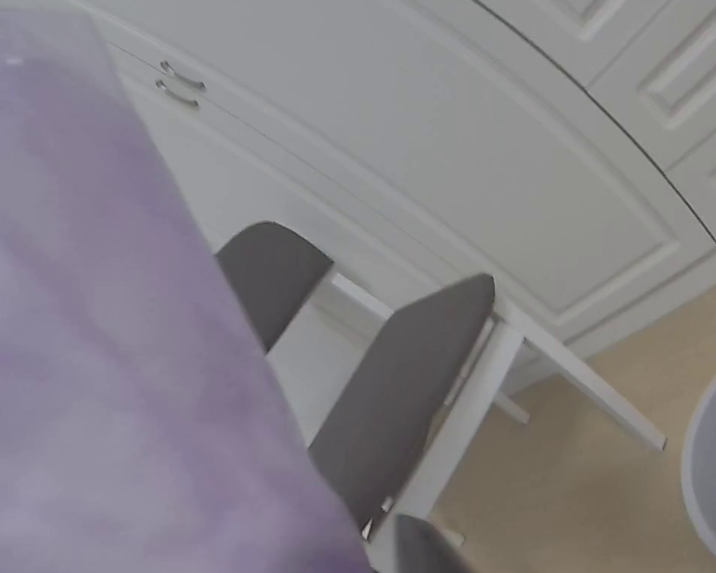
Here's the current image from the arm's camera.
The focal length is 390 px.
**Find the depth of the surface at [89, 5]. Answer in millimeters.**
Looks like 631 mm.

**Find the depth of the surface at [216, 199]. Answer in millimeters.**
Looks like 884 mm.

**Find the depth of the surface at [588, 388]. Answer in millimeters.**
Looks like 486 mm.

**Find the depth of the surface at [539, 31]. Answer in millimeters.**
Looks like 462 mm.

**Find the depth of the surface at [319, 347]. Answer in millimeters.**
Looks like 1150 mm.

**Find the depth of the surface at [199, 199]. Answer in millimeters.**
Looks like 906 mm.

